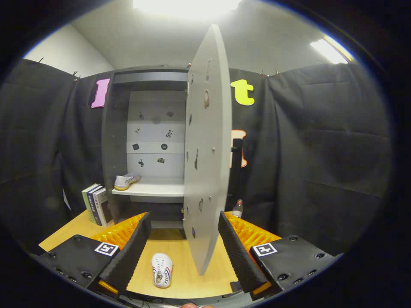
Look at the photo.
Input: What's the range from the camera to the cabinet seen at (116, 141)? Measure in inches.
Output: approx. 10.1 inches
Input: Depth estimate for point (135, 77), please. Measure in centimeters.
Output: approx. 21.4 centimeters
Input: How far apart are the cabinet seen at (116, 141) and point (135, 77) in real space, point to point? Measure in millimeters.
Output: approx. 159 millimeters
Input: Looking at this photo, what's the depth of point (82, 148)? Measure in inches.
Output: approx. 14.5 inches
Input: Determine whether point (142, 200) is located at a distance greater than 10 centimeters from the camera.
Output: yes
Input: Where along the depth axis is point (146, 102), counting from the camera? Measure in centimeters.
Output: approx. 30.4 centimeters
